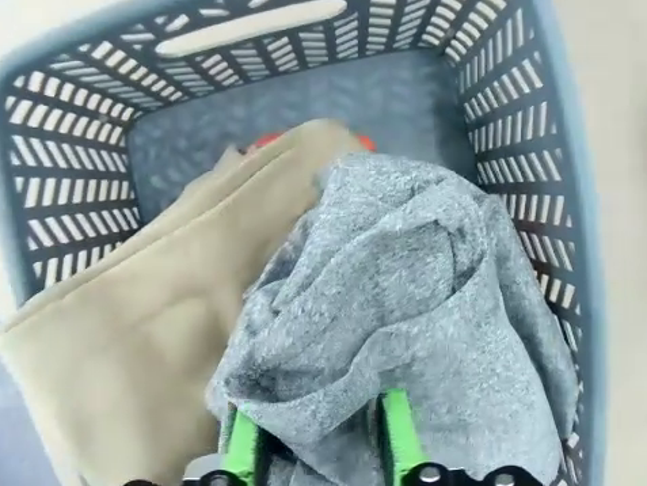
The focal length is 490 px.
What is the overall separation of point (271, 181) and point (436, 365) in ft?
0.28

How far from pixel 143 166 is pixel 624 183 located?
0.30m

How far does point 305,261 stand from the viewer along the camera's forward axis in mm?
136

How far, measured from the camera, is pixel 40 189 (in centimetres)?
18.7

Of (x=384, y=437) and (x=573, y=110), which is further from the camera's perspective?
(x=573, y=110)

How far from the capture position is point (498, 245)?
0.545 ft

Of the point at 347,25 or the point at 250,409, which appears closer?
the point at 250,409

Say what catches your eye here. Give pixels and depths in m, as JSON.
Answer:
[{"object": "grey T-shirt", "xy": [414, 276], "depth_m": 0.134}]

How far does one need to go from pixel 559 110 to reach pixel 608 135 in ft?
0.49

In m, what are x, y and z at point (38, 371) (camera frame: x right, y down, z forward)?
(-0.097, 0.045, 0.146)

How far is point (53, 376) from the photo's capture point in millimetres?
148

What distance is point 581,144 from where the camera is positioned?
0.15 metres

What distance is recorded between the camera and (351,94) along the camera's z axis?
0.27 metres

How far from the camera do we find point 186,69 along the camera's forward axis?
8.67 inches

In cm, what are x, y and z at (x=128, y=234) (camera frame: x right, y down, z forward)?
(-11.0, -0.5, 26.3)

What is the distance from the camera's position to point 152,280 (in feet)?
0.53

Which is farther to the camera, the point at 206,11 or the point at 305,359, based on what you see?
the point at 206,11

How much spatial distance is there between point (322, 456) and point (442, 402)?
0.04 meters
